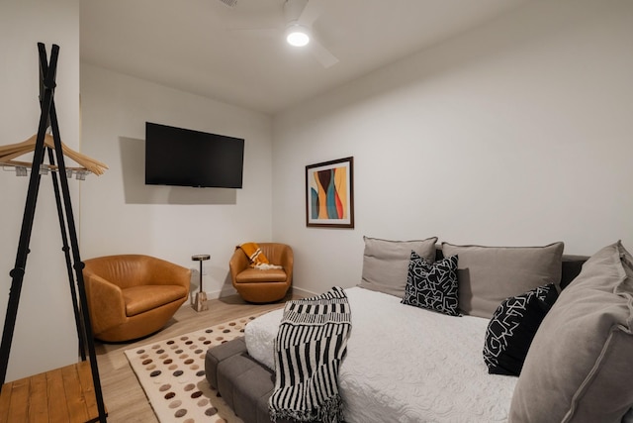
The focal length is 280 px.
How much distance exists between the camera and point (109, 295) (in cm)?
237

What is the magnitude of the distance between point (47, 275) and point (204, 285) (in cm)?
214

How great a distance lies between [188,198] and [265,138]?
158cm

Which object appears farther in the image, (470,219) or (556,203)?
(470,219)

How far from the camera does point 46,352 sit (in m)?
1.81

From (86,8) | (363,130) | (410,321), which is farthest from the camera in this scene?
(363,130)

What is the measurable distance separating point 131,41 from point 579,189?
389cm

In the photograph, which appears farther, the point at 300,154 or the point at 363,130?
the point at 300,154

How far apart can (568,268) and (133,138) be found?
14.1 ft

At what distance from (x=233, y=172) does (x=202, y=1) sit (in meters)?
2.12

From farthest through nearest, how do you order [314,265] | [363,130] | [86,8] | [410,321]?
1. [314,265]
2. [363,130]
3. [86,8]
4. [410,321]

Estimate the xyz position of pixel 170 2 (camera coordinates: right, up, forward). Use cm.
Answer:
(-111, 158, 210)

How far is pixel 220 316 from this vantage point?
127 inches

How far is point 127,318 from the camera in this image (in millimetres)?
2436

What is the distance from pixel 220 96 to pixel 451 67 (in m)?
2.92

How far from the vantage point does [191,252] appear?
3725mm

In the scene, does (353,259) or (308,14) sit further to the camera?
(353,259)

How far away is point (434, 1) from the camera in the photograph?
2.10 m

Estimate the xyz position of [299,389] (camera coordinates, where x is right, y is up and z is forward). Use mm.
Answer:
(-82, -845, 1312)

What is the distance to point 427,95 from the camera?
270 centimetres

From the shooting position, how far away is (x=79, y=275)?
1179mm

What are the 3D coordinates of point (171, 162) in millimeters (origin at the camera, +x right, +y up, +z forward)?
(-1752, 586, 3342)

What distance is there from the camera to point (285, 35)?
2344 mm
